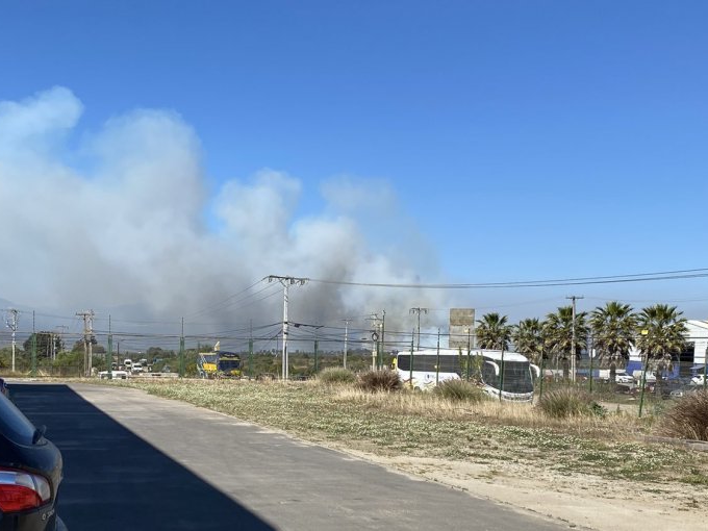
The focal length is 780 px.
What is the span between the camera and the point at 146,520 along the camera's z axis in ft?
25.7

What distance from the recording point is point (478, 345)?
6775 centimetres

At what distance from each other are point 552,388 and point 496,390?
25.4 feet

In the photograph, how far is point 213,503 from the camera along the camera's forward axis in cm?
881

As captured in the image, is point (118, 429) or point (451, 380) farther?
point (451, 380)

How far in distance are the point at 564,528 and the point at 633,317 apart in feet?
175

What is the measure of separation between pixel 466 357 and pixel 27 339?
1786 inches

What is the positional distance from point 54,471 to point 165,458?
851 centimetres

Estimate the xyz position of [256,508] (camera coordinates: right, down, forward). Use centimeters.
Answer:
(-107, 268, 860)

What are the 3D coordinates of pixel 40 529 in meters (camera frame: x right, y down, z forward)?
(-1.55, 1.30, 3.81)

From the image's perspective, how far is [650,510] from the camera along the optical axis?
376 inches

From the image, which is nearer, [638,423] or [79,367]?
[638,423]

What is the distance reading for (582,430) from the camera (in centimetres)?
1904

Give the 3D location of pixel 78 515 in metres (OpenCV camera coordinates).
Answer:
(-2.80, 2.55, 7.88)

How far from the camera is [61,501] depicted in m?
8.48

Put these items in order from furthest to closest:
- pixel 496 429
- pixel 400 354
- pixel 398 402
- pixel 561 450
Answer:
pixel 400 354 > pixel 398 402 > pixel 496 429 > pixel 561 450

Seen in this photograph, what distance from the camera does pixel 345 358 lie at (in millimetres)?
49518

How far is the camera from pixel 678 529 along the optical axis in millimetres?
8508

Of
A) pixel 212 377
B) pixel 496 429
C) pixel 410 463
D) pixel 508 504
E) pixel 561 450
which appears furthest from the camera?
pixel 212 377

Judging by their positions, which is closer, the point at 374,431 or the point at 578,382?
the point at 374,431

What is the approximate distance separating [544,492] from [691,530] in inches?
91.0

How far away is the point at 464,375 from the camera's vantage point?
109 feet

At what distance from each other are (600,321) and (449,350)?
25.8m
